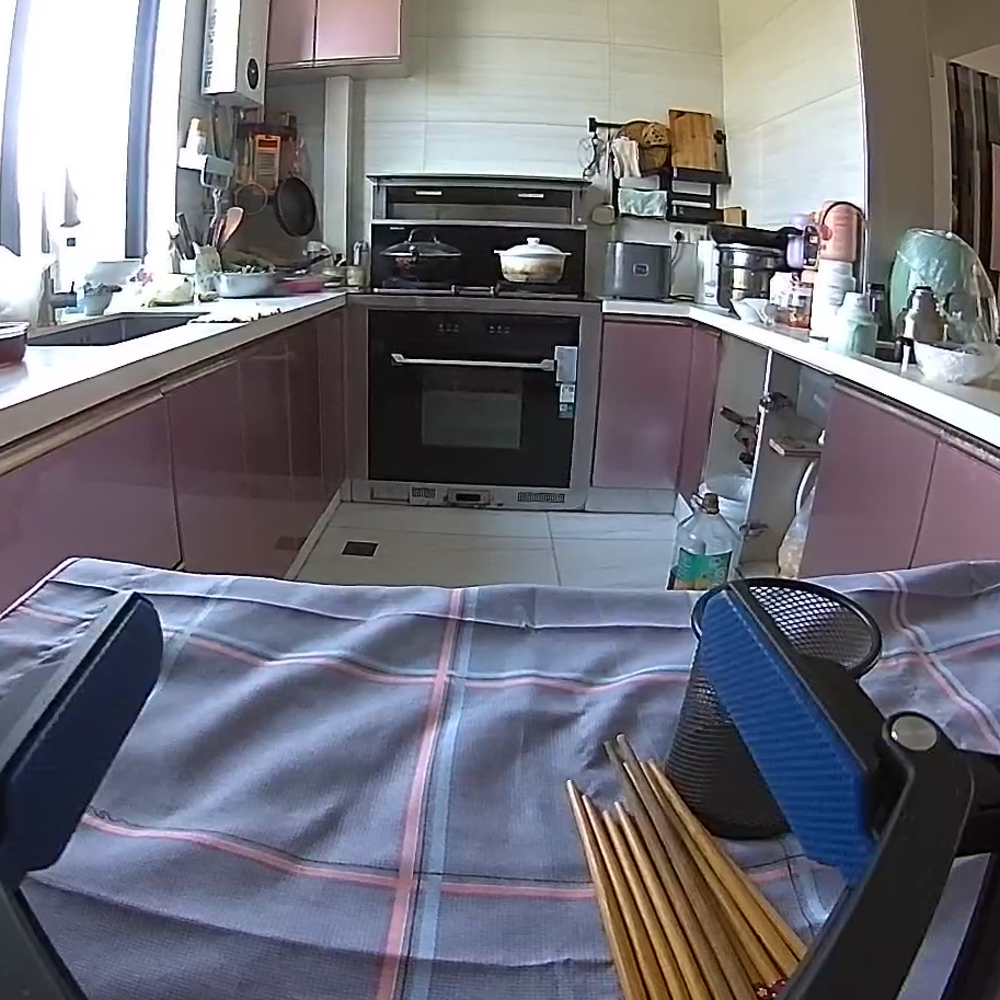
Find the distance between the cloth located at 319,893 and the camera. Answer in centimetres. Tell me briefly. 21cm from the camera.
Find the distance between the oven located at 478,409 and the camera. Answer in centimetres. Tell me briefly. 243cm from the camera.
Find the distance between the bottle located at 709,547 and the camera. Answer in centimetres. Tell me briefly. 171cm from the camera.
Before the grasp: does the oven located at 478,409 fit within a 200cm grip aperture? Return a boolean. True
